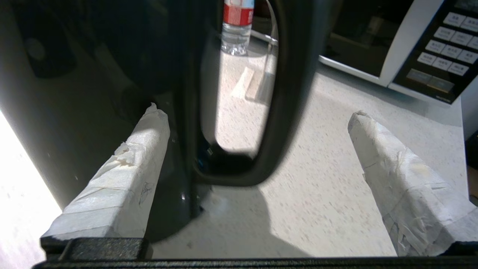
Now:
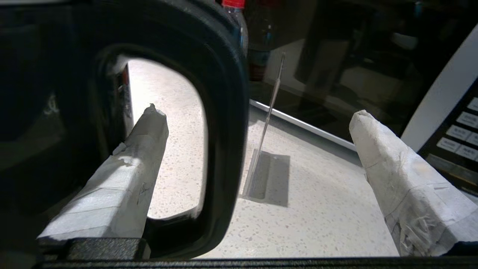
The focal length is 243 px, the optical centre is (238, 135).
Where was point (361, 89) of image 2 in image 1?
[356, 12]
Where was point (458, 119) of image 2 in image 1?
[435, 34]
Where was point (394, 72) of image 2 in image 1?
out of view
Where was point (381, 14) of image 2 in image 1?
out of view
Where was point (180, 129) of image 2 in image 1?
hidden
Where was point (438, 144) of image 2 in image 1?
[418, 59]
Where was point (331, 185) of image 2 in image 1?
[327, 98]
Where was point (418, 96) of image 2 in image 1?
[402, 15]
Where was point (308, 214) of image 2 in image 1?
[306, 114]
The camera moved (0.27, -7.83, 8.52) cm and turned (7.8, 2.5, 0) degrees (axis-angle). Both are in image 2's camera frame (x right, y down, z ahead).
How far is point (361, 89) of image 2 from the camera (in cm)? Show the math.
In image 1: (356, 12)
Lens distortion: small
Corrected for the turn = (356, 12) rotated by (-7.8, -2.5, 0) degrees = (337, 53)
Shift in y = 53 - 89 = -36 px
Pixels from centre = 53 - 135 = -82 px
Depth = (focal length * move down - pixels from centre * move ahead) / shift = (243 * (-7.83) - (-82) * 8.52) / (-36) = (-1902.69 - (-698.64)) / (-36) = -1204.05 / (-36) = 33.4 cm
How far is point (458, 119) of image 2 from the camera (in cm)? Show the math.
In image 1: (435, 34)
Lens distortion: small
Corrected for the turn = (435, 34) rotated by (-7.8, -2.5, 0) degrees = (410, 73)
Shift in x = 410 - 458 = -48 px
Pixels from centre = 410 - 238 = 172 px
Depth = (focal length * move right - pixels from centre * move ahead) / shift = (243 * 0.27 - 172 * 8.52) / (-48) = (65.61 - 1465.44) / (-48) = -1399.83 / (-48) = 29.2 cm
